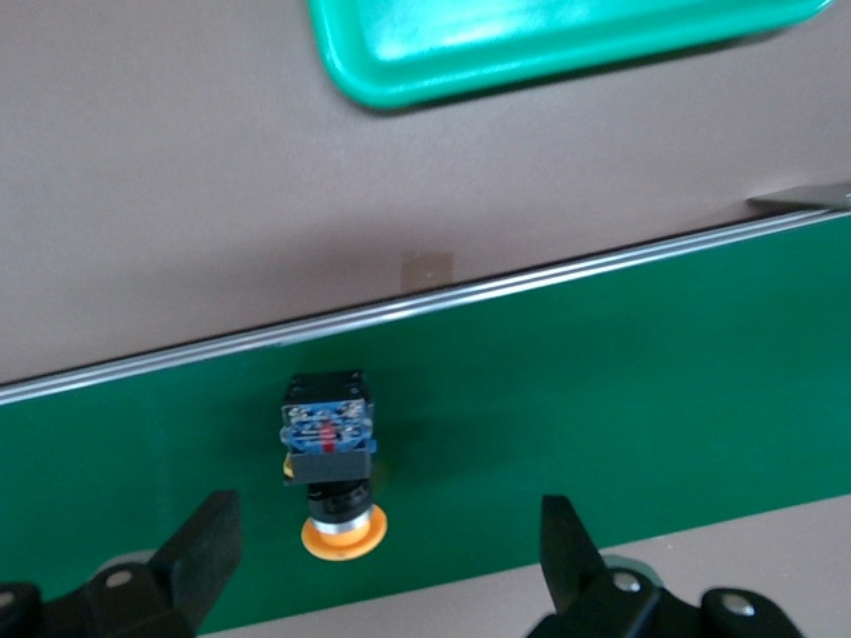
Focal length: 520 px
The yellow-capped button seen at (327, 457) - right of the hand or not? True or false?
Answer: False.
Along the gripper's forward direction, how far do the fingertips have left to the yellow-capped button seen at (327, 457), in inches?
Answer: About 1.1 in.
